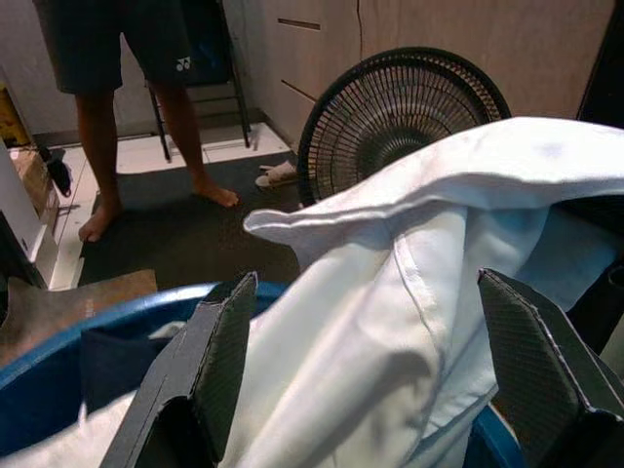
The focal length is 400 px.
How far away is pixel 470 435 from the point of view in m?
0.207

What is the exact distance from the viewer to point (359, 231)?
0.601 ft

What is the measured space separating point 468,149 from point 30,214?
49.36 inches

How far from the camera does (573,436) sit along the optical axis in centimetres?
7.0

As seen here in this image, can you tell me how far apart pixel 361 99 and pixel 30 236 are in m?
0.982

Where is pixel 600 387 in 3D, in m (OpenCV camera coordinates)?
(0.049, 0.027, 0.070)

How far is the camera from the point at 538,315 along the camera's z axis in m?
0.086

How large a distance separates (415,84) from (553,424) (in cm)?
55.8

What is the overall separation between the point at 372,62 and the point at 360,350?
490 millimetres

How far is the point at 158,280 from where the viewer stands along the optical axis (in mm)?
1085

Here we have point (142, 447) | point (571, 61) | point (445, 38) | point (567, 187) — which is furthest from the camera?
point (445, 38)

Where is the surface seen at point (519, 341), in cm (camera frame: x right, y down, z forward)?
(4.5, 2.4, 9.0)

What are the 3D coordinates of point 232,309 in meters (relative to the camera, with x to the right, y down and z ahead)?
(-0.019, 0.017, 0.092)

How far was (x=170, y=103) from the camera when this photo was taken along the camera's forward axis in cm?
127.3

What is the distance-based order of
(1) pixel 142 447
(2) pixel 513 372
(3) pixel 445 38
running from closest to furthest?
(1) pixel 142 447, (2) pixel 513 372, (3) pixel 445 38

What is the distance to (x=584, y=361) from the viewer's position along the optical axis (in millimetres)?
75

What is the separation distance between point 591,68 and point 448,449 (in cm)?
57.4

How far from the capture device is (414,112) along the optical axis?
22.75 inches

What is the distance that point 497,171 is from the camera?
148mm

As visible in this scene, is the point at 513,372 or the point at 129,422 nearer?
the point at 129,422

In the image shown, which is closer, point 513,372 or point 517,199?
point 513,372

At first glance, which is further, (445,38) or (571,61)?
(445,38)

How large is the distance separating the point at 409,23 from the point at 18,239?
41.80 inches
